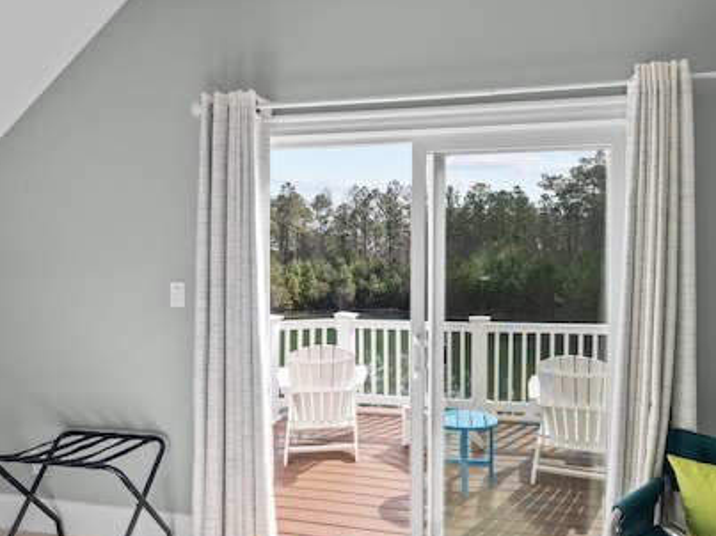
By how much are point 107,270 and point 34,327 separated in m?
0.52

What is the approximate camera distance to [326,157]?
14.4 ft

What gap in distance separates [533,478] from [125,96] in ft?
8.46

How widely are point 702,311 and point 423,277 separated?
1.12 meters

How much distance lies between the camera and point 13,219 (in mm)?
3267

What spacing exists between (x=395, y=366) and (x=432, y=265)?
2447mm

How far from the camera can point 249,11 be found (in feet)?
9.40

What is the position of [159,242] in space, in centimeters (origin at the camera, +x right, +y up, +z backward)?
(-93, 12, -299)

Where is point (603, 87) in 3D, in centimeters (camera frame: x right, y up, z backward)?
(97, 71, -236)

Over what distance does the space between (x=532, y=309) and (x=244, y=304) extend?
4.02ft

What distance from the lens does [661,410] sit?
210cm

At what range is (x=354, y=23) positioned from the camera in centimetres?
272

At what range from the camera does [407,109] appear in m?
2.64

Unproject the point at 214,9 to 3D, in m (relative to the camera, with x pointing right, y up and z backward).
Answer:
(-0.65, 1.18, -2.92)

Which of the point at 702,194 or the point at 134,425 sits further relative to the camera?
the point at 134,425

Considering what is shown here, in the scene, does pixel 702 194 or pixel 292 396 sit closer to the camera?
pixel 702 194

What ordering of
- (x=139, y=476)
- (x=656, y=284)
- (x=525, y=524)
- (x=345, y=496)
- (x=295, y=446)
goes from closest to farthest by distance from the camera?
(x=656, y=284)
(x=525, y=524)
(x=139, y=476)
(x=345, y=496)
(x=295, y=446)

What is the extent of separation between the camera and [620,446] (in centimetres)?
219

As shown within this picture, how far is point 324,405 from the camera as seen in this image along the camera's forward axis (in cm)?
399

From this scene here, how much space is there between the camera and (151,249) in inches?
118

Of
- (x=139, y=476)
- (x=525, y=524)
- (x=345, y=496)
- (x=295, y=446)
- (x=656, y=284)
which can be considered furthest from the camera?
(x=295, y=446)

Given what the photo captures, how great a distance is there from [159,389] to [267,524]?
84cm
